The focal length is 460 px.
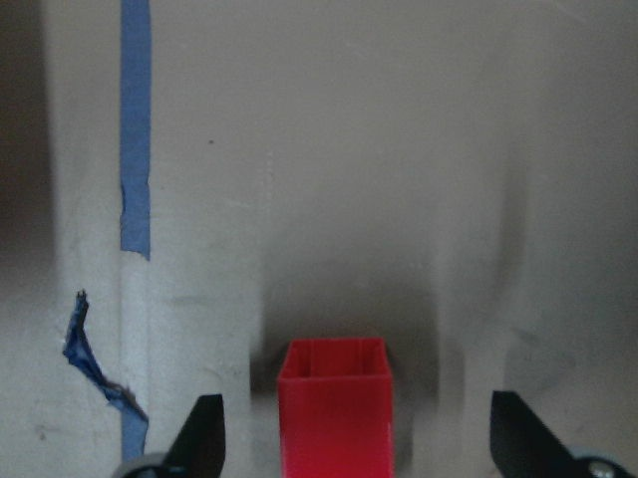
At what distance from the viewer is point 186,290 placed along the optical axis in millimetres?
157

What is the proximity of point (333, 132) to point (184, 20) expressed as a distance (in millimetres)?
59

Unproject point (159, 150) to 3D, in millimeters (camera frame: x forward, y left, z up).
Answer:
(152, 53, 29)

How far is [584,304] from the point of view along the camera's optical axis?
150 mm

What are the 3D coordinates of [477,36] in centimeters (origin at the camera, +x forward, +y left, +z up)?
(14.3, -4.8, 6.3)

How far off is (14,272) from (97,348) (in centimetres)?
3.9

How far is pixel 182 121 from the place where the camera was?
151 millimetres

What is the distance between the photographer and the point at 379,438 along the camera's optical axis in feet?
0.416

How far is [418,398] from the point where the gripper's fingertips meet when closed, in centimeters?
2.2

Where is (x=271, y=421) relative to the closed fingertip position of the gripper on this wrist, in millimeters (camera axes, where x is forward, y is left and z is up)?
(0, 29, -6)

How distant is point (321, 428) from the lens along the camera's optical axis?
127 millimetres

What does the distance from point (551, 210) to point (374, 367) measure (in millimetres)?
75

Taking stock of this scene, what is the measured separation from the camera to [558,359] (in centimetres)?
15.3

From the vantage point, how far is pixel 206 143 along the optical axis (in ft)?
0.496

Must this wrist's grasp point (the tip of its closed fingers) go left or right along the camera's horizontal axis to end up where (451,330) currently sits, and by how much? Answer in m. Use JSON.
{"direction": "right", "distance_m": 0.031}

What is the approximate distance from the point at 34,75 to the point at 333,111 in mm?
99

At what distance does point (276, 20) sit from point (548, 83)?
87 mm

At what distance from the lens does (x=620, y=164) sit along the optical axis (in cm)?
14.5

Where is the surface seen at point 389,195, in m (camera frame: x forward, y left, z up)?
(0.150, -0.022, 0.014)

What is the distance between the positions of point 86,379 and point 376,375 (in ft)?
0.344

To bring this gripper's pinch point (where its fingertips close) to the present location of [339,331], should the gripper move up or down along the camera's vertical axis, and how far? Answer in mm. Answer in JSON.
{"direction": "up", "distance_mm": 27}

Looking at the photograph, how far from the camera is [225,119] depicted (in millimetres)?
150
